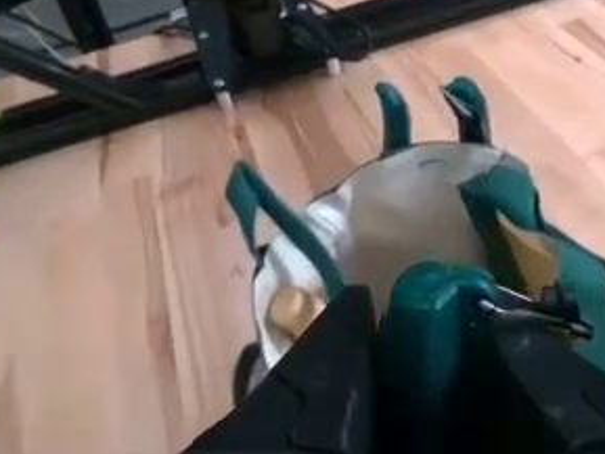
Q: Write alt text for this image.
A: A gripper reaches over an open green bag with a pale lining on a wooden surface.
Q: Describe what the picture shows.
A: A dark gripper is held above an open bag with green straps and a whitish interior, which holds a rounded tan item and sits on a wooden surface near a black metal frame.
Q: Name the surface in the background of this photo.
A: Light wood planks
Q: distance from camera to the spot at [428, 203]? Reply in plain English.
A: 11.6 in, roughly.
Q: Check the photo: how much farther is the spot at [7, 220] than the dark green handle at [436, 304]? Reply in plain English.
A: 19.2 in.
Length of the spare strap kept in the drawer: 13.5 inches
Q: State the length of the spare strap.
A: The spare strap is 13.5 inches long.
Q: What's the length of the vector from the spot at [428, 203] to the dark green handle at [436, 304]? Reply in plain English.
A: Around 8.5 in.
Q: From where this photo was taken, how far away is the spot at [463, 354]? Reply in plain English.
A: It's roughly 3.4 in from the lens.
